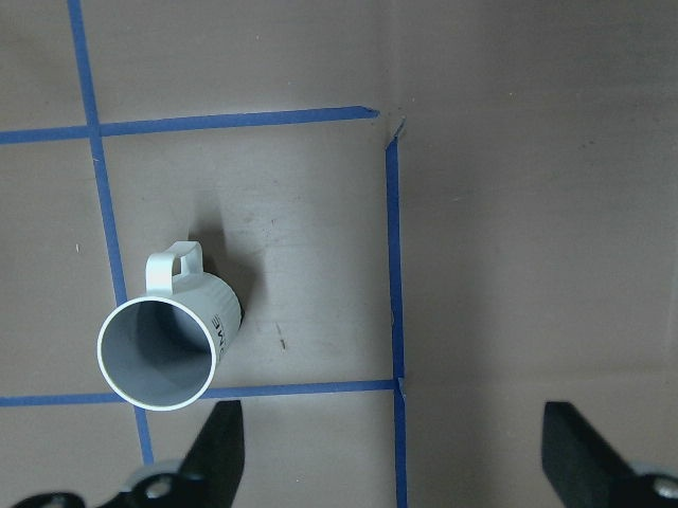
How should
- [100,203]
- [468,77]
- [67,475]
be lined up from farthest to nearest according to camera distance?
1. [67,475]
2. [100,203]
3. [468,77]

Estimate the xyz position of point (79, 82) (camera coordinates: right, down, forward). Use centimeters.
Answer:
(-21.1, -13.5, 38.9)

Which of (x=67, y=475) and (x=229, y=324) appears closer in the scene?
(x=229, y=324)

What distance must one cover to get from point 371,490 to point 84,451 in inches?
10.85

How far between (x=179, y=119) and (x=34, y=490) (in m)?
0.389

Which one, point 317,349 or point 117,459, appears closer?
point 317,349

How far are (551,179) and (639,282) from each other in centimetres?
12.1

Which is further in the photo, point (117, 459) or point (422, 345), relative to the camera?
point (117, 459)

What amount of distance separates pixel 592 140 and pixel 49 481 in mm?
582

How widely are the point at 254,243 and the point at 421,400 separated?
0.676 feet

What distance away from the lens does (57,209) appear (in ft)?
1.357

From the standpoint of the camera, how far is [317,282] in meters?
0.427

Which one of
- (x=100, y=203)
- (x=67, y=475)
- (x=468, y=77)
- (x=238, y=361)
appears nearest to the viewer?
(x=468, y=77)

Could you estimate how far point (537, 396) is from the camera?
1.474ft

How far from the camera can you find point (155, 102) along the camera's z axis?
0.393 meters

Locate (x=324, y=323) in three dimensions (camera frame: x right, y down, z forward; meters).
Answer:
(-0.021, 0.062, 0.436)

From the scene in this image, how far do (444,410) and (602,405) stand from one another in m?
0.144

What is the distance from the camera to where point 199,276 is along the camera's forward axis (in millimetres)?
407

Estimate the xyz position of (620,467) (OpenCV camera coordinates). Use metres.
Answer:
(0.057, 0.045, 0.103)

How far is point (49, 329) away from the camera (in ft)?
1.443

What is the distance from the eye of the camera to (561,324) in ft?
1.422

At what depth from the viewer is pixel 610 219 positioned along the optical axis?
0.411 meters

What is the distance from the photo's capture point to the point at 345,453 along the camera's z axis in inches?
18.30
